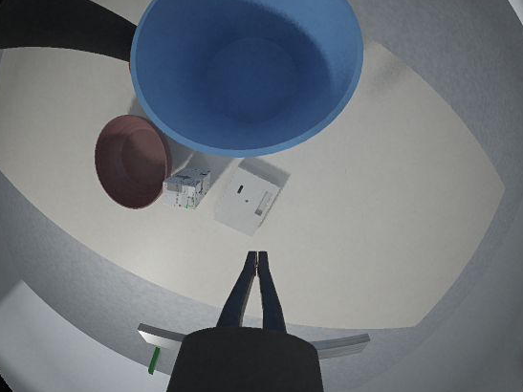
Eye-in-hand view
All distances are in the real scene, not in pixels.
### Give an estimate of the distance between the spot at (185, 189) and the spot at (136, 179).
13.3cm

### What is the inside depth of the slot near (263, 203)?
0.5cm

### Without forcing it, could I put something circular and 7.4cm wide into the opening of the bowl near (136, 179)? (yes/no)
Yes

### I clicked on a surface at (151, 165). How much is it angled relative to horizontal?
0°

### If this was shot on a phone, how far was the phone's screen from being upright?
70°

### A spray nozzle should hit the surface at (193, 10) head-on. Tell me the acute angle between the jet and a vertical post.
83°

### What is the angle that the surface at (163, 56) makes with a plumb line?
7°

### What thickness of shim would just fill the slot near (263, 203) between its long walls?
1.0cm

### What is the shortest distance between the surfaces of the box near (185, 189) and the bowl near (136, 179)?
0.5cm

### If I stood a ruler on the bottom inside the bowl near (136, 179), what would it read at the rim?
4.6cm

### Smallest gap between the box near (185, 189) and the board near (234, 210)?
2.3cm

